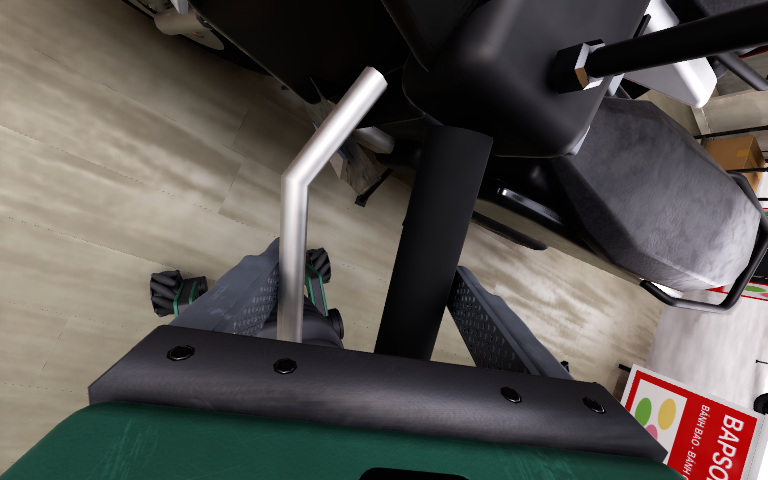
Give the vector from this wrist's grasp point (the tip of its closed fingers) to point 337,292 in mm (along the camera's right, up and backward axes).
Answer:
(-164, -174, -926)

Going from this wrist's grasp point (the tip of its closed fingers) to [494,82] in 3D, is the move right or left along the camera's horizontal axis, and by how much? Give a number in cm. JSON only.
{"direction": "right", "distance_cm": 4.9}

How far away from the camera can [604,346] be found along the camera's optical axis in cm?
202.9

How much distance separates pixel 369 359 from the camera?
0.07m

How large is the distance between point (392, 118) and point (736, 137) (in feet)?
9.61

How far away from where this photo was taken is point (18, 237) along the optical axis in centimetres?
72.2

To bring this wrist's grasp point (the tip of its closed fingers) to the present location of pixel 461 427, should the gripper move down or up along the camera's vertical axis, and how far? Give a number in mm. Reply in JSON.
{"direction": "down", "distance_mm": 17}

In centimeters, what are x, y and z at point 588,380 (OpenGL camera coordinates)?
(133.4, -91.6, -198.1)

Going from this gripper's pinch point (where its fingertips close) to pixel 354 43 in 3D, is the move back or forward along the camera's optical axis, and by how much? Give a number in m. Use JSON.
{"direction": "forward", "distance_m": 0.086}

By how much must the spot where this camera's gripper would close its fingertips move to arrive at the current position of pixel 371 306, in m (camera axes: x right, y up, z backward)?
(-0.042, -0.241, -0.997)

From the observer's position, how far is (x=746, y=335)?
3457mm

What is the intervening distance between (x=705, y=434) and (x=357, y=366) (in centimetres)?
262.4

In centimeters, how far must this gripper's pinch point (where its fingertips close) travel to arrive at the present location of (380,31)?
20.0

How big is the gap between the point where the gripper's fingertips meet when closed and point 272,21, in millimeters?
270

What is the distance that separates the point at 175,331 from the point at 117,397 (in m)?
0.02

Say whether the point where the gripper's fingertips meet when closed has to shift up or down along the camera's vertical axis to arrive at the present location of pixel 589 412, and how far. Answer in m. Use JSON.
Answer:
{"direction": "down", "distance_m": 0.021}

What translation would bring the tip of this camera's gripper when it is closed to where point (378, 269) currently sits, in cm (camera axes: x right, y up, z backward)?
(-1.5, -9.6, -99.4)

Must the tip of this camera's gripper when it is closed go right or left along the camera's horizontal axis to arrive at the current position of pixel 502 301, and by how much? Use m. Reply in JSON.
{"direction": "right", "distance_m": 0.063}

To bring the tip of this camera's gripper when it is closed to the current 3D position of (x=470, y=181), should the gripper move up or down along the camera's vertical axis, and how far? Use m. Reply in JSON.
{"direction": "up", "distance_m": 0.046}

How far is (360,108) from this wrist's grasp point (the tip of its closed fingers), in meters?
0.09
